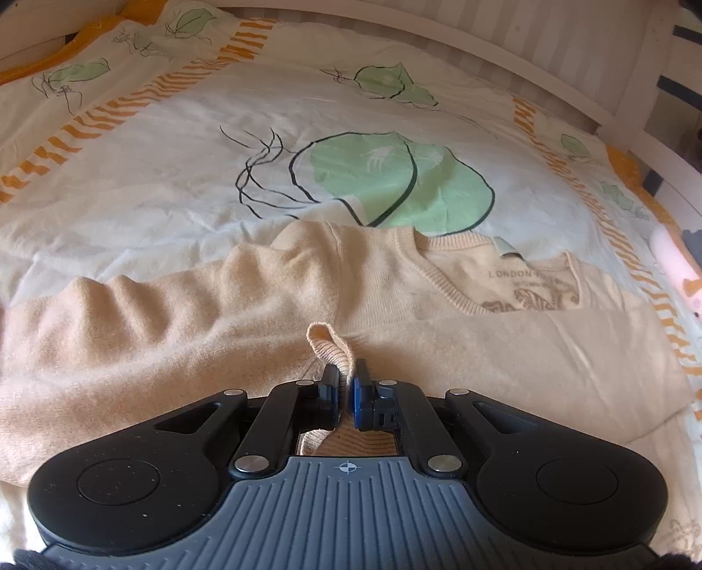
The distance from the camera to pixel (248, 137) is 35 centimeters.
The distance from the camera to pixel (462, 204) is 32 centimeters.
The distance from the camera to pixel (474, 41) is 77 centimeters.
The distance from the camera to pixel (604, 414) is 16 centimeters.
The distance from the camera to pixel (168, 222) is 21 centimeters.
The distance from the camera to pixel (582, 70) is 78 centimeters.
